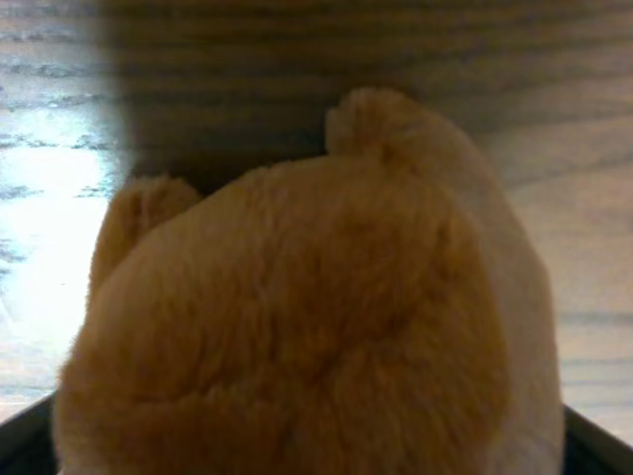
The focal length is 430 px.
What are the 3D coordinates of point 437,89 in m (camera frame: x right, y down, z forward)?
(0.027, -0.033, 0.095)

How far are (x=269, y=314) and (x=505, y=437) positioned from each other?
40 mm

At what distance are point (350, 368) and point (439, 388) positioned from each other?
0.045 ft

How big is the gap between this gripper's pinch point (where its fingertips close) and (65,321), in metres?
0.067

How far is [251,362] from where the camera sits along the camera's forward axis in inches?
2.63

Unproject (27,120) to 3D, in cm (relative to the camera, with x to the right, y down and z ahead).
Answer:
(-5.8, -2.3, 8.3)

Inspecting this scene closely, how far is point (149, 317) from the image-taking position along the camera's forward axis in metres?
0.068

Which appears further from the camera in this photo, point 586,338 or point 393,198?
point 586,338

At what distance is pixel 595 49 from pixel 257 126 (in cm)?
7.7

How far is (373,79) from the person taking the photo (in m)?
0.091

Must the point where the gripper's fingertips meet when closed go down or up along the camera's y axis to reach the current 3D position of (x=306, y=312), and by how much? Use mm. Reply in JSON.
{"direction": "up", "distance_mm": 22}

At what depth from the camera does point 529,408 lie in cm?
6.8

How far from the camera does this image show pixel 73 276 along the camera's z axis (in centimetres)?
10.5

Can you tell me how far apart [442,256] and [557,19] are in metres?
0.061

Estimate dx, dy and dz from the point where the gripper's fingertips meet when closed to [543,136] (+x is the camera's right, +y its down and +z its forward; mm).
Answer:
(59, -59, 11)

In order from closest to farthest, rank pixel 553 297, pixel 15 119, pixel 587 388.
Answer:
pixel 15 119 → pixel 553 297 → pixel 587 388

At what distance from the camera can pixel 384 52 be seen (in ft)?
0.290

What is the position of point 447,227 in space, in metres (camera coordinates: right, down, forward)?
(0.023, -0.002, 0.075)

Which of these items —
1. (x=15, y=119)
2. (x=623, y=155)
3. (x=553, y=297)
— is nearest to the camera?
(x=15, y=119)

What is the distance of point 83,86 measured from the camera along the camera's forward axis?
0.082m

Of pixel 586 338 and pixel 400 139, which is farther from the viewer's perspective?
pixel 586 338

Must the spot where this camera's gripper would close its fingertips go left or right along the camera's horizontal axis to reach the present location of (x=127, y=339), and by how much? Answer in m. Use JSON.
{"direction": "left", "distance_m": 0.027}

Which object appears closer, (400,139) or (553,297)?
(400,139)

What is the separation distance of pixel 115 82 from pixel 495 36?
0.079 meters

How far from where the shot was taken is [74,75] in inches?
3.17

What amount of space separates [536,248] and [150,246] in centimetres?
10.6

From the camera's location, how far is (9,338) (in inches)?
4.39
